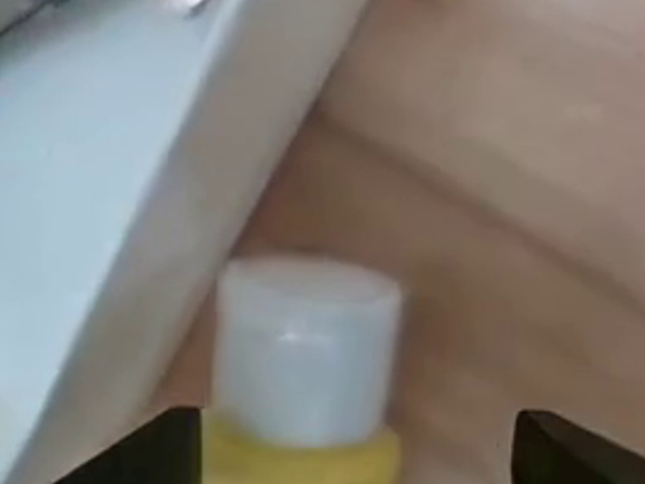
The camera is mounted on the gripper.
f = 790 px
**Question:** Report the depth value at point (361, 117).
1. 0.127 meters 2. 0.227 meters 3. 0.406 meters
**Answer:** 1.

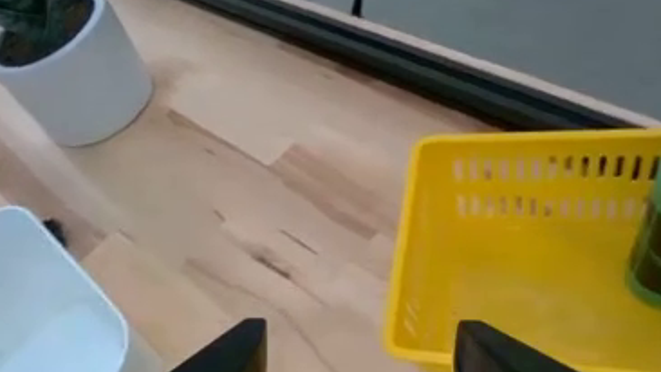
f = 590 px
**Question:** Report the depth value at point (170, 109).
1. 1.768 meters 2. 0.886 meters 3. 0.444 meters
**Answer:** 3.

